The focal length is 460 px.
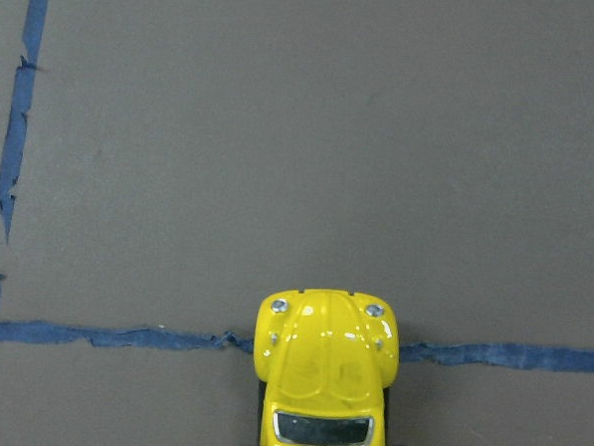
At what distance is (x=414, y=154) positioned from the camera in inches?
7.90

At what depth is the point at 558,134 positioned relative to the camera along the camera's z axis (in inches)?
7.77

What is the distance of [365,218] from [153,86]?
0.384ft

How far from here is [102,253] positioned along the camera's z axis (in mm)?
202

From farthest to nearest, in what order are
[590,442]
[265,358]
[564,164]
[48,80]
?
[48,80], [564,164], [590,442], [265,358]

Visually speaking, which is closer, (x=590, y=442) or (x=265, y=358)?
(x=265, y=358)

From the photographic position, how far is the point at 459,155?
199mm

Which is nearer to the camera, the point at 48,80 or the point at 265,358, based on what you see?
the point at 265,358

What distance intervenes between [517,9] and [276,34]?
0.363 ft

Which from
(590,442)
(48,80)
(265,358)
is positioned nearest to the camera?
(265,358)

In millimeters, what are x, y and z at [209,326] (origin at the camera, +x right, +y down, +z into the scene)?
(-36, 43, 192)

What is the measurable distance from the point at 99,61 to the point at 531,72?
200 millimetres

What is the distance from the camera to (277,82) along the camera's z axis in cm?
21.3

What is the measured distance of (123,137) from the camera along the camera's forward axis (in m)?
0.213

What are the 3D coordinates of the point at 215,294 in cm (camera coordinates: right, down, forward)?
(-3.4, 3.0, 19.5)

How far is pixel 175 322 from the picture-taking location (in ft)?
0.635

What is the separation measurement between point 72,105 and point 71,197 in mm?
46

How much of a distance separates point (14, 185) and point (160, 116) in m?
0.075

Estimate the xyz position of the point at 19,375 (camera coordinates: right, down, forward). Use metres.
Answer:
(-0.118, 0.065, 0.194)

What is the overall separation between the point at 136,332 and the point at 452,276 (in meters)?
0.133

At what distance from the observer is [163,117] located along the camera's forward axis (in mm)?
214

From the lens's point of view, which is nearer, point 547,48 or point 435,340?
point 435,340

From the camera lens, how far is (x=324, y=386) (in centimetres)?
13.6
